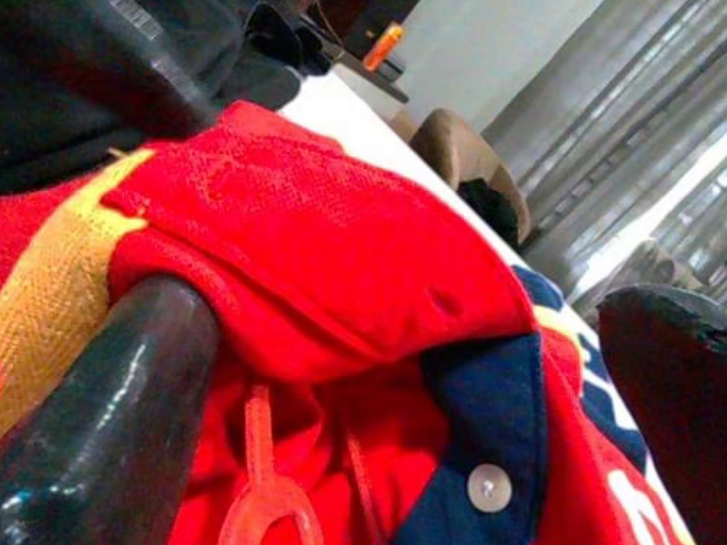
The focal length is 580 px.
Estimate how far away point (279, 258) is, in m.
0.103
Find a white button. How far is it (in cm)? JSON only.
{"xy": [489, 483], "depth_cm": 14.7}
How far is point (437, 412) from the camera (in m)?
0.161
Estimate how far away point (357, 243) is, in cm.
10.9
